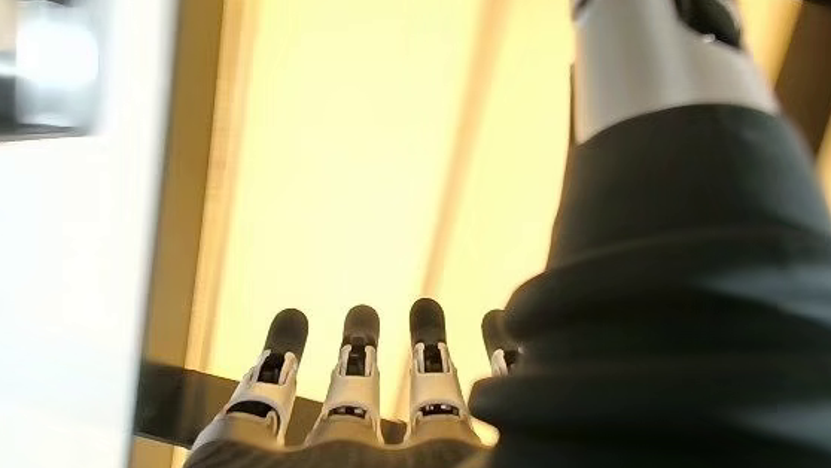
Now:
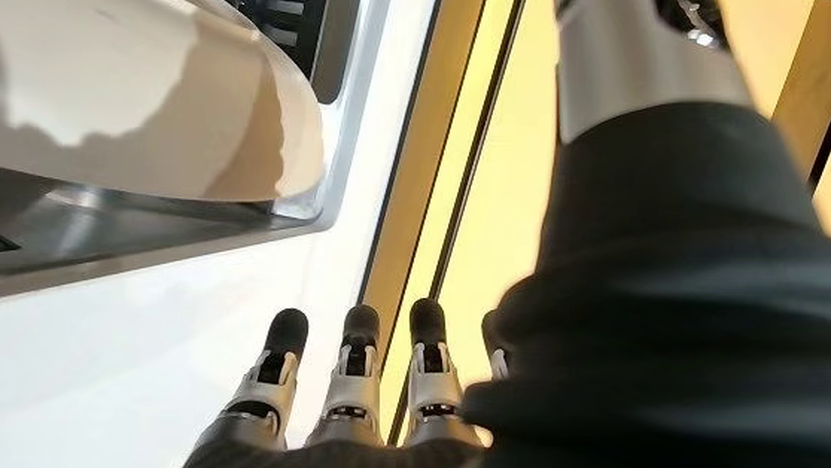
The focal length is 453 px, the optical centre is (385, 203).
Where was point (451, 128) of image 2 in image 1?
[221, 39]
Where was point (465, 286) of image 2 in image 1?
[253, 186]
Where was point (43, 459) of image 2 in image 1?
out of view
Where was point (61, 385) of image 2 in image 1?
out of view
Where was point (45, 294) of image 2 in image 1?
out of view
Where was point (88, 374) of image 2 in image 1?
out of view
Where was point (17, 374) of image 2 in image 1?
out of view
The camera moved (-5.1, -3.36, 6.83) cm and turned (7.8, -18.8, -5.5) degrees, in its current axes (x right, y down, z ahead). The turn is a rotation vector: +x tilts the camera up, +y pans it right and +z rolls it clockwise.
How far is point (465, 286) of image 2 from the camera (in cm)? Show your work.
Same point in image 1: (253, 186)
Lens distortion: small
Corrected for the turn = (253, 186) rotated by (-7.8, 18.8, 5.5) degrees = (404, 243)
Disparity in x = 404 − 465 = -61 px
Pixels from centre = 404 − 385 = 19 px
Depth = (focal length × move right − pixels from centre × move ahead) / disparity = (453 × (-5.1) − 19 × 6.83) / (-61) = (-2310.3 − 129.77) / (-61) = -2440.07 / (-61) = 40.0 cm
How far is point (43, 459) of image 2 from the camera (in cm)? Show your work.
Same point in image 1: out of view, so can't triangulate
Depth by eye ≈ 17.8 cm
